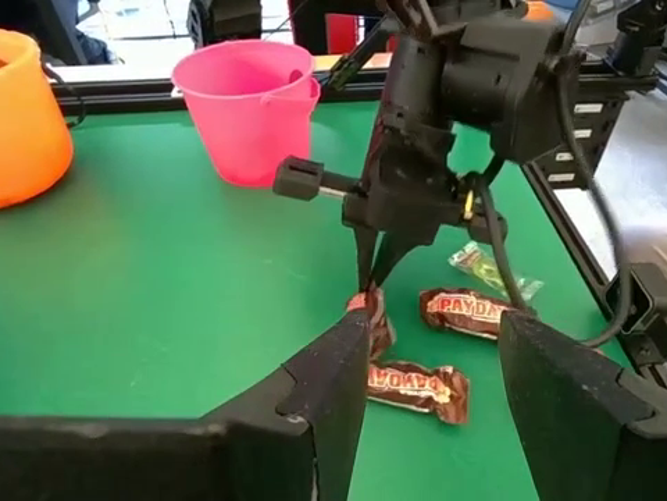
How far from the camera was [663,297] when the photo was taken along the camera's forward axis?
11.97 inches

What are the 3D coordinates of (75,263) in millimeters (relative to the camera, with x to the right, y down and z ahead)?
(-242, 13, 449)

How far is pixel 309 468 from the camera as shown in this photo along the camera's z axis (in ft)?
0.204

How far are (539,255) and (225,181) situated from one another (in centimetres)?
35.2

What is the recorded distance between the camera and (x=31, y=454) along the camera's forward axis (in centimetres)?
3.9

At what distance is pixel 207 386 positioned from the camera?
344 millimetres

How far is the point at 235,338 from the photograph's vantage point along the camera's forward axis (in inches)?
14.73

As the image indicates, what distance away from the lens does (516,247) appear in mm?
428

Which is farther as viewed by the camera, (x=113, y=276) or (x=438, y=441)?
(x=113, y=276)

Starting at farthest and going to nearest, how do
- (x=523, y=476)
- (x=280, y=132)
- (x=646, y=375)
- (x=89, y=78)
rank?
1. (x=89, y=78)
2. (x=280, y=132)
3. (x=646, y=375)
4. (x=523, y=476)

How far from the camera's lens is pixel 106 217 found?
0.497 meters

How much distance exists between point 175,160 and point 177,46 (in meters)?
2.887

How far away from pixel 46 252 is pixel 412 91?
0.385 metres

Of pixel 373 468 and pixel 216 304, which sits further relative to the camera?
pixel 216 304

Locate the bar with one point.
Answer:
[375, 323]

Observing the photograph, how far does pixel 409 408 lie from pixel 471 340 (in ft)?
0.275

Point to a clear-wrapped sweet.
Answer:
(488,265)

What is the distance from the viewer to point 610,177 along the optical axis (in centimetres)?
183.1

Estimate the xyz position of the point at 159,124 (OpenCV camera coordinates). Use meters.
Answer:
(-0.234, -0.170, 0.635)
